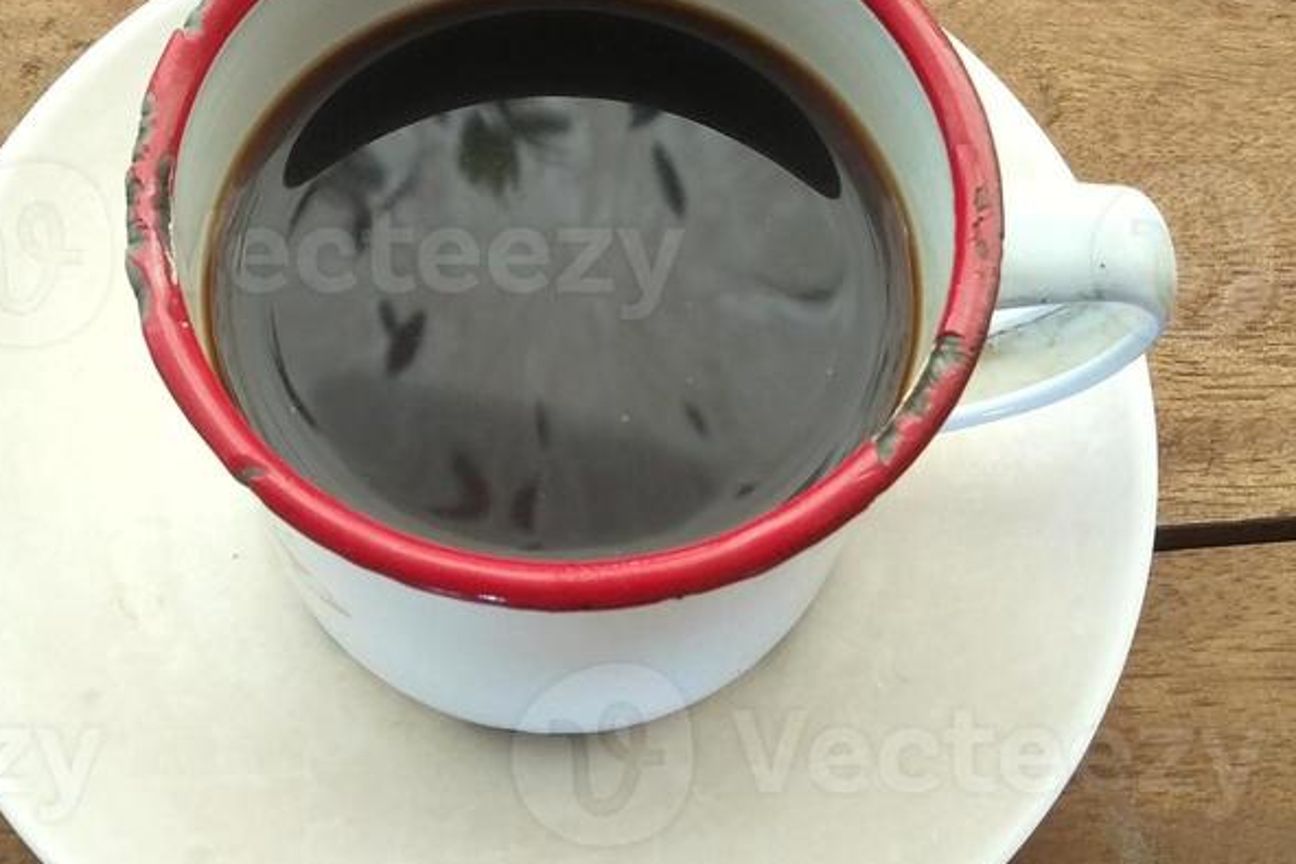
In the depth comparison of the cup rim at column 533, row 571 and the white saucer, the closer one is the cup rim.
